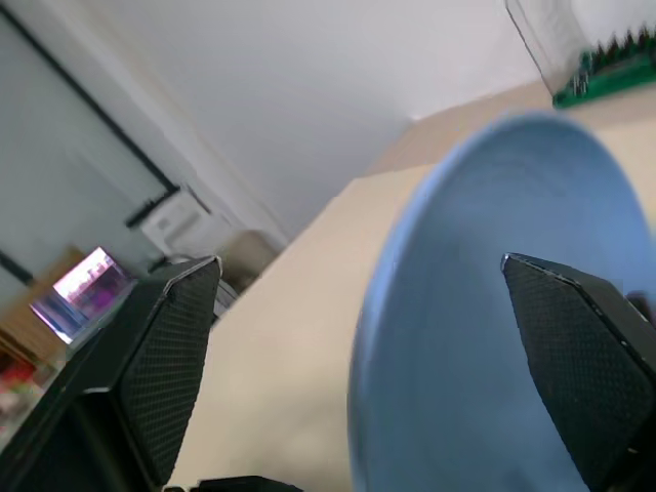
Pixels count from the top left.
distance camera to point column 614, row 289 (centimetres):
7.2
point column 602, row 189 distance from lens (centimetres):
16.4
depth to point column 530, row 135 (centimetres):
13.6
